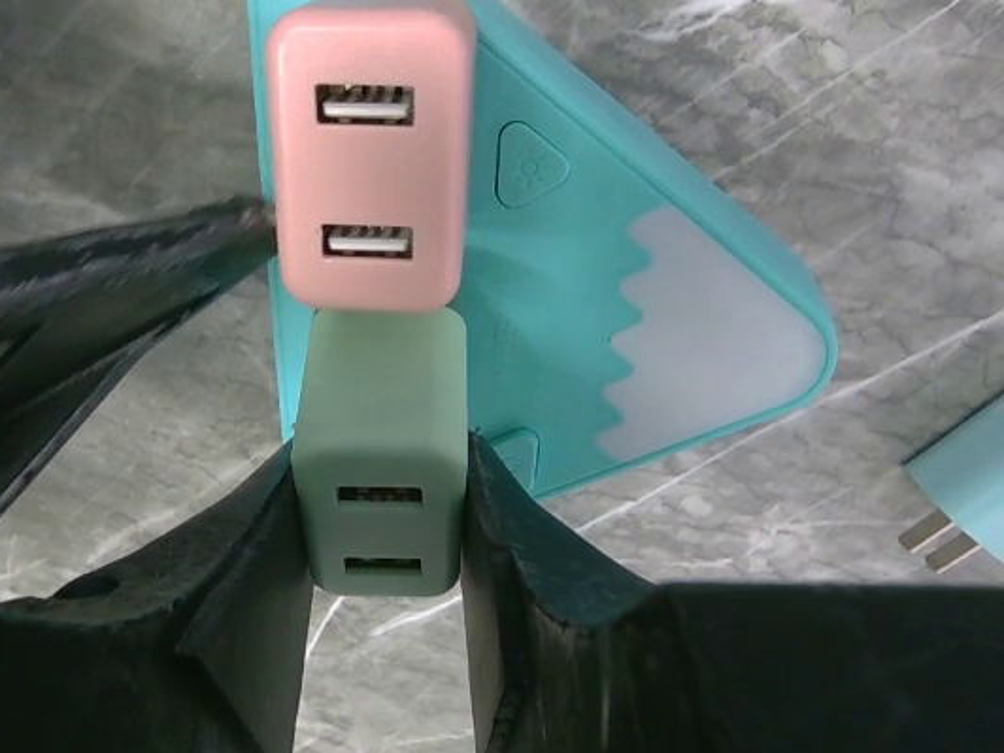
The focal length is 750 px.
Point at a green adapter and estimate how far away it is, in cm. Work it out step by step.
Pixel: (382, 427)
Edges: (293, 452), (467, 452)
Apparent span = 467 - 293 = 174 px
Physical span ~ 2.5 cm
Depth = focal length * physical span / apparent span = 750 * 2.5 / 174 = 10.8 cm
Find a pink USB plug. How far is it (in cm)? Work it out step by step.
Pixel: (368, 68)
Edges: (272, 145), (468, 154)
Apparent span = sqrt((468 - 272)**2 + (154 - 145)**2) = 196 px
Physical span ~ 2.6 cm
Depth = focal length * physical span / apparent span = 750 * 2.6 / 196 = 9.9 cm
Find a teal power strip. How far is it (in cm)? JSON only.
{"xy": [646, 323], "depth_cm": 14.3}
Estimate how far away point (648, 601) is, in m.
0.04
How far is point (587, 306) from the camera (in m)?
0.14
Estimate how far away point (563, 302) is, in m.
0.14
